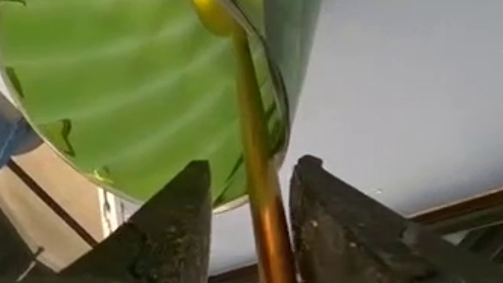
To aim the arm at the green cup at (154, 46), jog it 28mm to the left and 7mm up.
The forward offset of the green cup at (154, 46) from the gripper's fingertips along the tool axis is 84mm.
